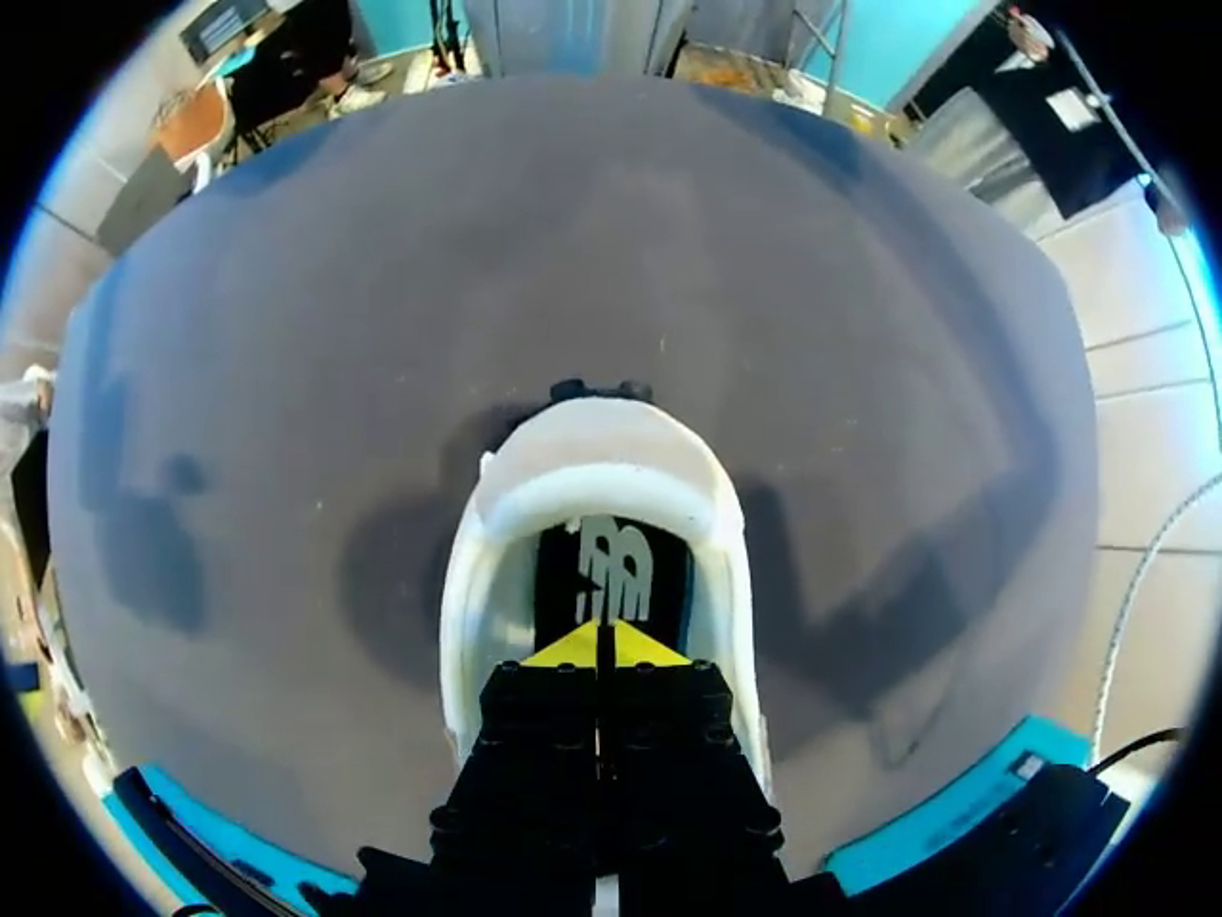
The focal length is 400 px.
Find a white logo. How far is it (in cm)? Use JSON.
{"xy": [617, 558], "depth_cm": 13.4}
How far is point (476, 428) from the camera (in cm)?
17.8
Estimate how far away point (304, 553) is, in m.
0.166
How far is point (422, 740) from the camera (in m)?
0.167
